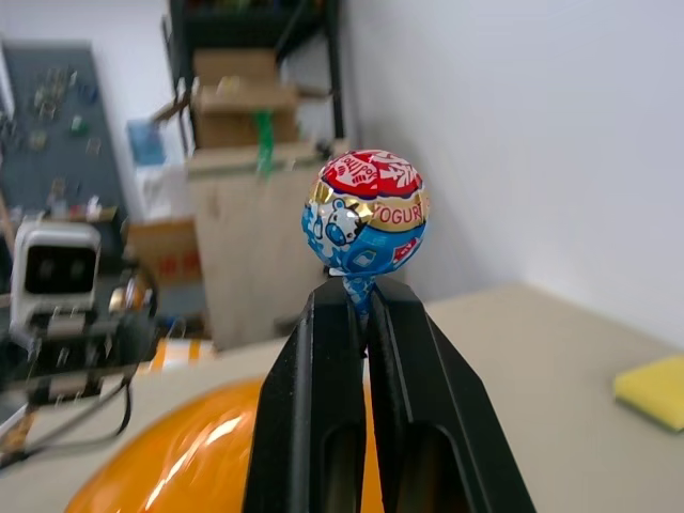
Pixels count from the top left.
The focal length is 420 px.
How much farther the spot at pixel x=98, y=281 is than the spot at pixel x=389, y=296 from the camera: 7.8 inches.
